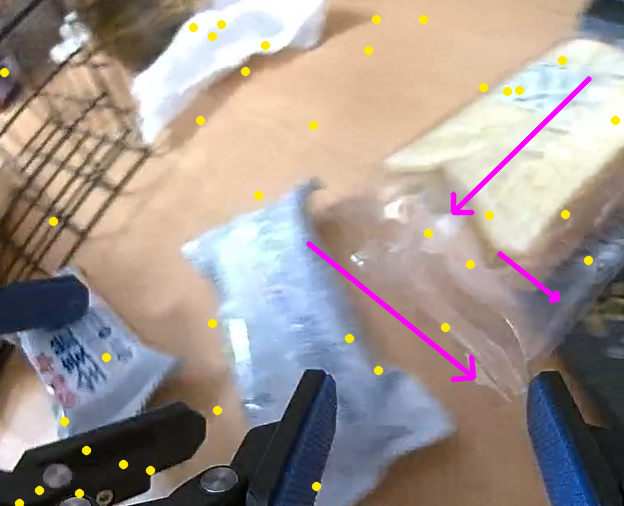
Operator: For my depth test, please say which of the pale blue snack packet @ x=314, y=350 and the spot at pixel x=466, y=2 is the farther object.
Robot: The spot at pixel x=466, y=2.
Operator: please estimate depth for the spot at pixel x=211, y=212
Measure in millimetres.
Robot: 229 mm.
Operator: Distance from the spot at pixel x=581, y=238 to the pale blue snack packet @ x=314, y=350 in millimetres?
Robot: 87 mm.
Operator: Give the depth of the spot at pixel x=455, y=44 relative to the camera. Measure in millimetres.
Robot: 238 mm.
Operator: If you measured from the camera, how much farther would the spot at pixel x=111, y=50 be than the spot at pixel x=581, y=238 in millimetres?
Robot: 186 mm.
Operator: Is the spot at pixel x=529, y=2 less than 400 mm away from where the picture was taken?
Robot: Yes.
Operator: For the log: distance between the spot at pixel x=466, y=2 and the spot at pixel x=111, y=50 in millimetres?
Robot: 242 mm.
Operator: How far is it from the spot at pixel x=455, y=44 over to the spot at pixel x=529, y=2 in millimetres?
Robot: 58 mm.
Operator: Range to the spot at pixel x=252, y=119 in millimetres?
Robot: 257 mm.
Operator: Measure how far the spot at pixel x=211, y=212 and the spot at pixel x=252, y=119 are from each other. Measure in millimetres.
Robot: 60 mm.
